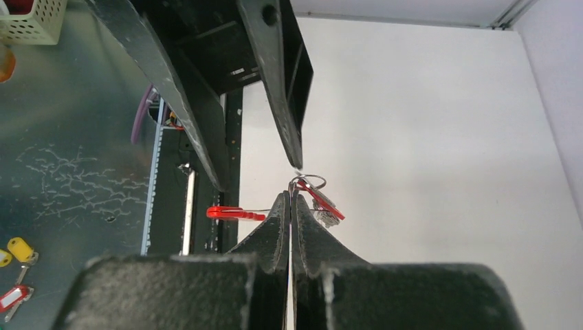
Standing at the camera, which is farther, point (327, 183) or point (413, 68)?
point (413, 68)

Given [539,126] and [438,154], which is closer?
[438,154]

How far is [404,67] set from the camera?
2.264ft

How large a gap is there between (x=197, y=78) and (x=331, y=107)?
47.7cm

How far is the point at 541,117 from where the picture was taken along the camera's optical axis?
685 millimetres

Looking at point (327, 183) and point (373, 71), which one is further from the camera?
point (373, 71)

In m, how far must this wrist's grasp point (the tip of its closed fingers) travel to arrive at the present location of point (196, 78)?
0.100

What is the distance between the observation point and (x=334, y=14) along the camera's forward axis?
760mm

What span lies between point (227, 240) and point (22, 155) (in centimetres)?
40.5

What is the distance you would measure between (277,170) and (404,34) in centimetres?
46.8

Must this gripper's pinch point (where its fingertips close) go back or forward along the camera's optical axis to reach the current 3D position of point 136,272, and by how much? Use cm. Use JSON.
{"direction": "back", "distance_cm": 11.7}

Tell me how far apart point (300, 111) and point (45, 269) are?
21.51 inches

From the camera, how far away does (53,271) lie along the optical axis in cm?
48.2

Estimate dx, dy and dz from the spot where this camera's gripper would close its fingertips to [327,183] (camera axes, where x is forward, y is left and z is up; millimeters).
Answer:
(435, -67, -20)

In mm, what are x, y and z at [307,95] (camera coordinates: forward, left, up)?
(201, -9, 47)

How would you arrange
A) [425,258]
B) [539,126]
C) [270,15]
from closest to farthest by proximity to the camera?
[270,15] → [425,258] → [539,126]

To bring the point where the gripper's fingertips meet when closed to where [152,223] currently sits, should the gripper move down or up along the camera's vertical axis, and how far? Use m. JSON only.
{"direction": "down", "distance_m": 0.087}

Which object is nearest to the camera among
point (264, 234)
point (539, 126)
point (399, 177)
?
point (264, 234)

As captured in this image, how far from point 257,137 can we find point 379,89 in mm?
295

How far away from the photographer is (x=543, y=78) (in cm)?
70.0

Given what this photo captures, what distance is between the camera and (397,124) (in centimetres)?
64.1

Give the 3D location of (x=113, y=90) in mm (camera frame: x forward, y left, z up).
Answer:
(594, 365, 151)

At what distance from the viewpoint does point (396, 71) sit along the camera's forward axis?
68.5cm

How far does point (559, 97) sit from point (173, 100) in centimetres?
84.2

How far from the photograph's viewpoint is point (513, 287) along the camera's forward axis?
0.557m

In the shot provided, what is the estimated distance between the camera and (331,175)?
0.590 m

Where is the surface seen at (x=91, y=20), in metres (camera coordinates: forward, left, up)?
(0.640, 0.441, 0.316)
